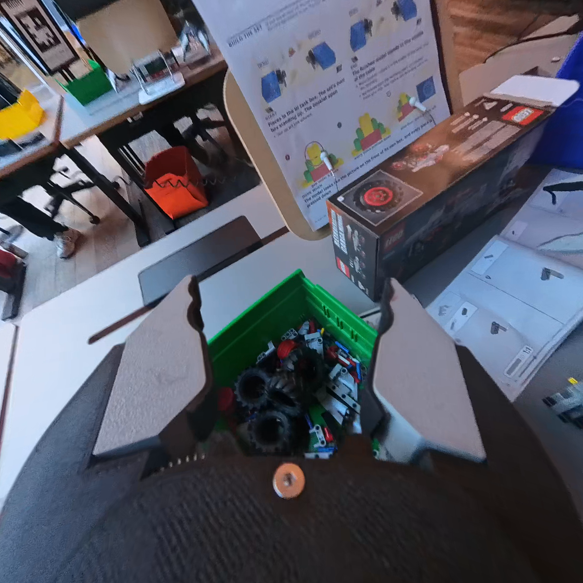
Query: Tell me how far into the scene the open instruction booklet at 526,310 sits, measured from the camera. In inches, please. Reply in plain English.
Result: The distance between the lens and the open instruction booklet at 526,310 is 12.6 inches.
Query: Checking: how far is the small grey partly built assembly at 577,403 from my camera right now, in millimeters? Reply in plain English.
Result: The camera is separated from the small grey partly built assembly at 577,403 by 242 millimeters.
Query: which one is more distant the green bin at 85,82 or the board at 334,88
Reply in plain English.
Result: Depth comparison of the green bin at 85,82 and the board at 334,88: the farther is the green bin.
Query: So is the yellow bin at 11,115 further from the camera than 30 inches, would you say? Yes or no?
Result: Yes.
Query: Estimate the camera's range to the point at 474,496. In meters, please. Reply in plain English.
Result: From where the picture was taken, the point at 474,496 is about 0.050 meters away.
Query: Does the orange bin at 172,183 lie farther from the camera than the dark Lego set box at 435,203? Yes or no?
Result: Yes.
